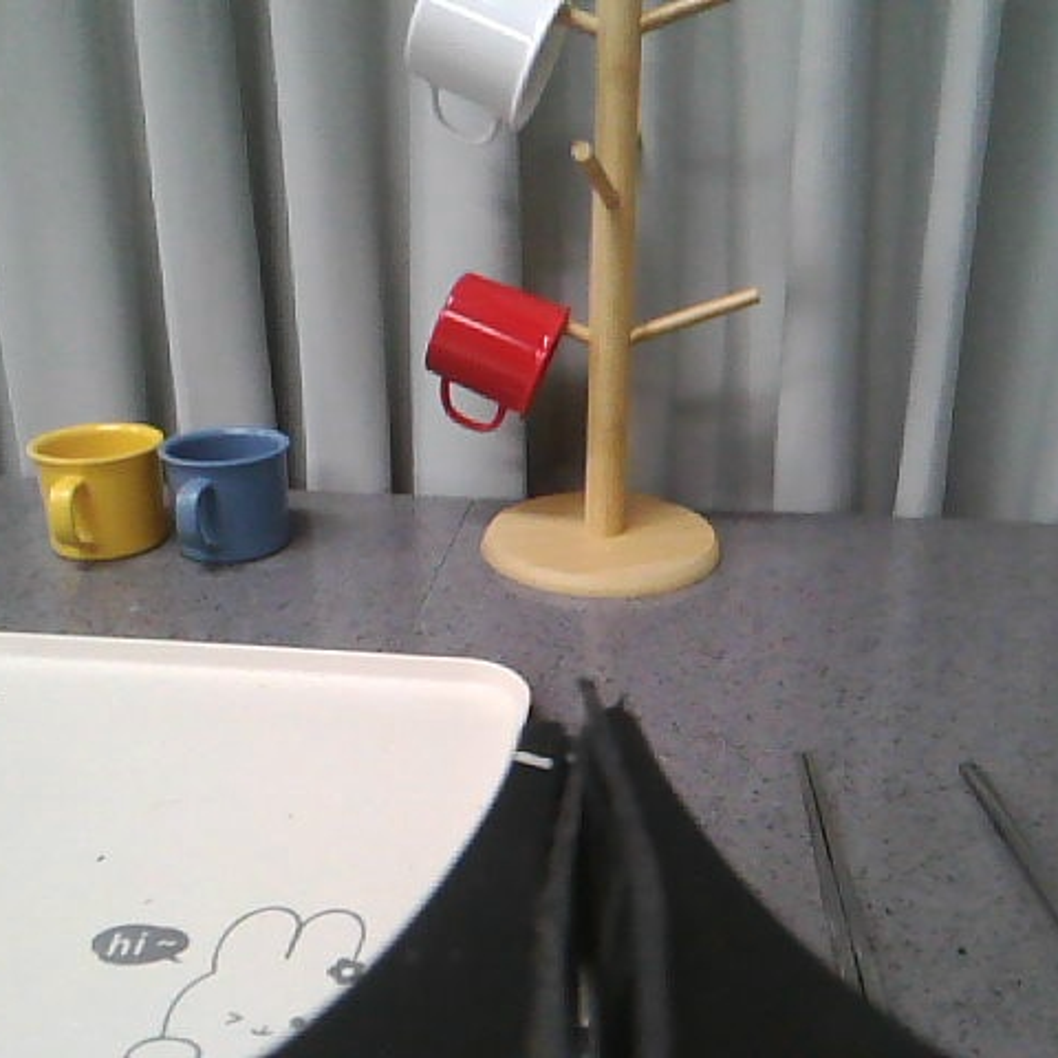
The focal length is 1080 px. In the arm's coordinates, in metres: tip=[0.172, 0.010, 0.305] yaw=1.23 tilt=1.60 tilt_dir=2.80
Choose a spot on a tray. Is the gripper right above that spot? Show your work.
Tray: at (133, 818)
Where the gripper would land: below the picture
Error right in the picture ≈ -0.178 m
Error up in the picture ≈ 0.256 m
Picture right, in the arm's axes = (cos(yaw), sin(yaw)) = (cos(1.23), sin(1.23)) = (0.334, 0.942)
Picture up, in the arm's axes = (-sin(yaw), cos(yaw)) = (-0.942, 0.334)
Move = error right × picture right + error up × picture up = -0.178 × (0.334, 0.942) + 0.256 × (-0.942, 0.334) = (-0.301, -0.082) m
New position = tip + move = (0.172, 0.010) + (-0.301, -0.082) = (-0.129, -0.072) m
Length of the move = √((-0.301)² + (-0.082)²) = 0.312 m
Lined up (within 0.02 m)? 0.312 ≥ 0.02, so no
